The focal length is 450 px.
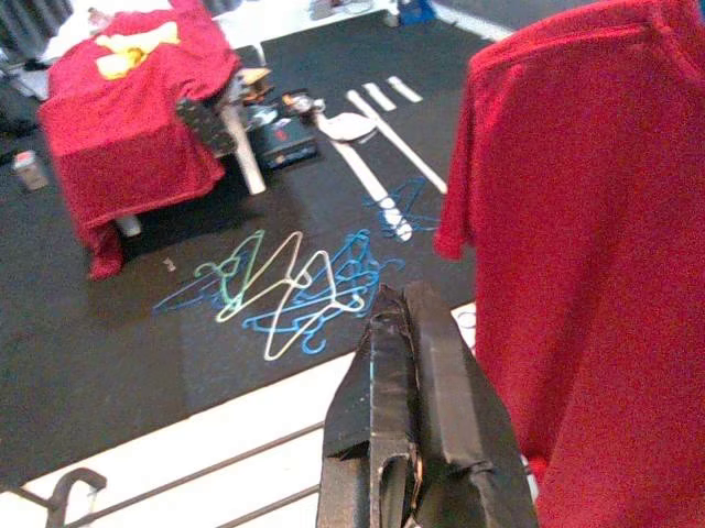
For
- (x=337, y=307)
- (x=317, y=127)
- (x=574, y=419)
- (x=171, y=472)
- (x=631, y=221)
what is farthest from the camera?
(x=317, y=127)

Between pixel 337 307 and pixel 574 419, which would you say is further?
pixel 337 307

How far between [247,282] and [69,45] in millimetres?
1033

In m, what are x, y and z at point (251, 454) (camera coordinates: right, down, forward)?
(-0.195, 0.350, 0.835)

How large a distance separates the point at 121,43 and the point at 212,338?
0.89 metres

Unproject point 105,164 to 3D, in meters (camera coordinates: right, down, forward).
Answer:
(-0.653, -0.261, 1.171)

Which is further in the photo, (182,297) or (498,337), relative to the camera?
(182,297)

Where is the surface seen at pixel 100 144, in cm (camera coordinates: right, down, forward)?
(-65.7, -30.9, 115.7)

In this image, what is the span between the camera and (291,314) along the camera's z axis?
115.2cm

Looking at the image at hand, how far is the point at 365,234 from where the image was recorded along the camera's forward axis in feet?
4.36

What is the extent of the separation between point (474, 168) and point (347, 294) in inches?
28.73

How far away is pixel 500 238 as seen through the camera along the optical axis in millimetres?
502

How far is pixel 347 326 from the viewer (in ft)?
3.61

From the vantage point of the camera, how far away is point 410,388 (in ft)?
0.23

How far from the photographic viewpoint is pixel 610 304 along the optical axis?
42.7 centimetres

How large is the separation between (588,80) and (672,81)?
6.2 centimetres

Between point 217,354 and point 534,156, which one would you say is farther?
point 217,354

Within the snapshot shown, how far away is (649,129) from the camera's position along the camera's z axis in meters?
0.34

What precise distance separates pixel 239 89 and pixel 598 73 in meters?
1.10

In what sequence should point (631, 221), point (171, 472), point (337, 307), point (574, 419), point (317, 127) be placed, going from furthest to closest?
point (317, 127)
point (337, 307)
point (171, 472)
point (574, 419)
point (631, 221)

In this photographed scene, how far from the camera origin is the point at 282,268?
4.185ft

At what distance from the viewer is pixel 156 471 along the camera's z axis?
3.034 feet

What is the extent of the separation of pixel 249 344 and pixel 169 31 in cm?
92.7
